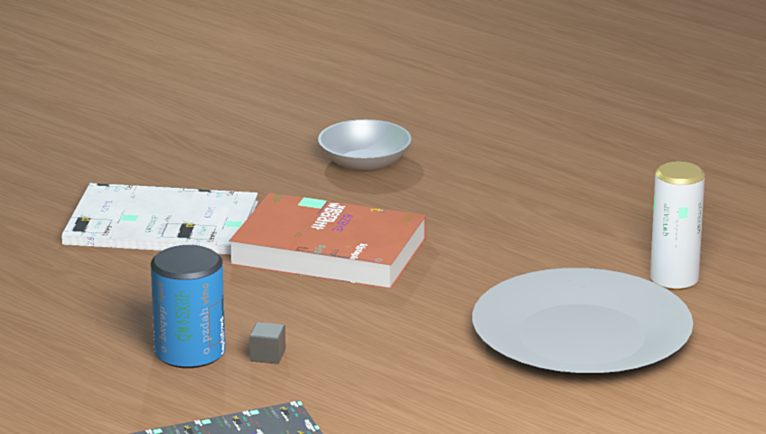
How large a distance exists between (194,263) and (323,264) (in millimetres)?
238

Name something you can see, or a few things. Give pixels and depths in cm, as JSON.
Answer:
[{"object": "bowl", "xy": [364, 144], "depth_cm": 319.0}, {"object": "book", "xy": [157, 217], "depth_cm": 300.1}]

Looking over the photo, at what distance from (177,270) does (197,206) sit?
1.196 ft

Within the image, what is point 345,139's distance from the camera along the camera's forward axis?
3.19 metres

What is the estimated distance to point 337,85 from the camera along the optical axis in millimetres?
3373

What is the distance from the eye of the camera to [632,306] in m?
2.81

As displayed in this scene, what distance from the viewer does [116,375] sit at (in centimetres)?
269.7

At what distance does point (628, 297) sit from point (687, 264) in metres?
0.08

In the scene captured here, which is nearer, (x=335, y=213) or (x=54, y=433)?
(x=54, y=433)

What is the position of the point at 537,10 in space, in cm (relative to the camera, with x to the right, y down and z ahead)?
(21.3, -28.4, 360.6)

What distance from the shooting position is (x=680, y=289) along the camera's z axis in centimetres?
286.5

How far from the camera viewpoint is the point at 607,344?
9.011 ft

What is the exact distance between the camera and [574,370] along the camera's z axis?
2.67 m

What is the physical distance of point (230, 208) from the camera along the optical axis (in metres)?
3.02

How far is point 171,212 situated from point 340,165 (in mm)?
232

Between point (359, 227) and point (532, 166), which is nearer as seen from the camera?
point (359, 227)

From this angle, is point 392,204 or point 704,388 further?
point 392,204

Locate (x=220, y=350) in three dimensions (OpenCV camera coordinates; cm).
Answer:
(-16.8, 13.8, 272.1)
